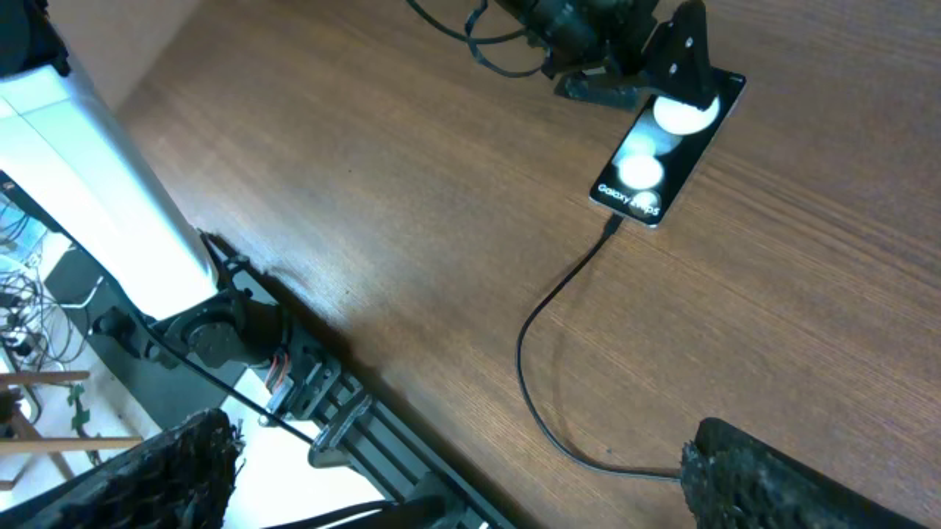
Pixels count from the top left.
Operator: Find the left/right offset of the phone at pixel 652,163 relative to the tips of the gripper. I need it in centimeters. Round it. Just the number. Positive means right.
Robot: 17
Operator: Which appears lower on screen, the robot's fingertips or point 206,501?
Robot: point 206,501
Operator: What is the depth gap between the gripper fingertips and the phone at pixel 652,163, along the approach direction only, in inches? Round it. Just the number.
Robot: 14
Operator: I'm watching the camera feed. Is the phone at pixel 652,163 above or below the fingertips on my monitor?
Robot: above
